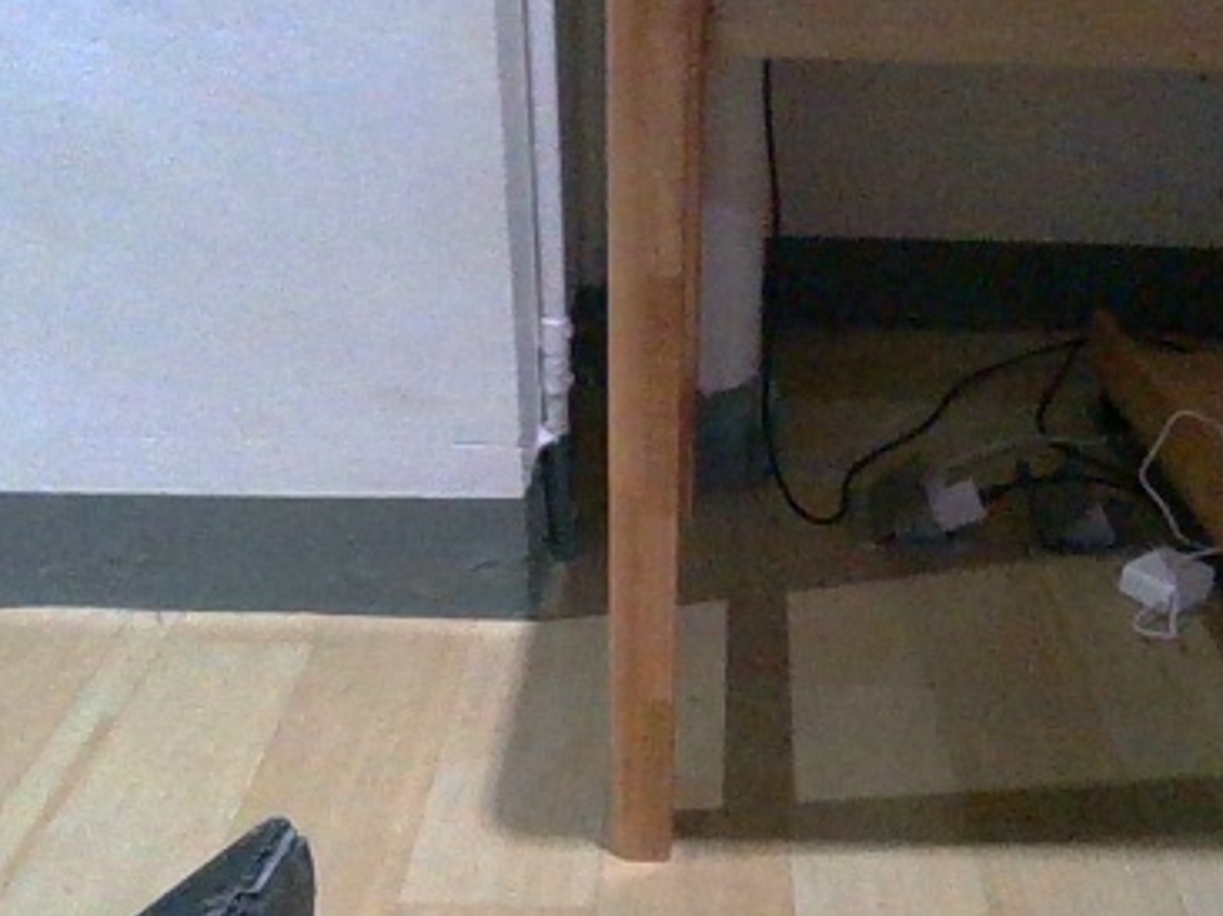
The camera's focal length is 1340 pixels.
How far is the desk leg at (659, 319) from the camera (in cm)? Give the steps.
Physical size: about 4.2 cm
Opposite edges: (609, 319), (693, 319)
Apparent size = 693 - 609 = 84 px
Distance from the camera = focal length * physical size / apparent size = 1340 * 4.2 / 84 = 67.0 cm
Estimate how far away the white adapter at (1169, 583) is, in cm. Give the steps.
Physical size: about 7.3 cm
Opposite edges: (1123, 566), (1208, 597)
Apparent size = sqrt((1208 - 1123)^2 + (597 - 566)^2) = 90 px
Distance from the camera = focal length * physical size / apparent size = 1340 * 7.3 / 90 = 108.7 cm
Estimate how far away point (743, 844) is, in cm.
85.7
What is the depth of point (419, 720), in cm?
96.5
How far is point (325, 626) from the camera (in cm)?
106.6
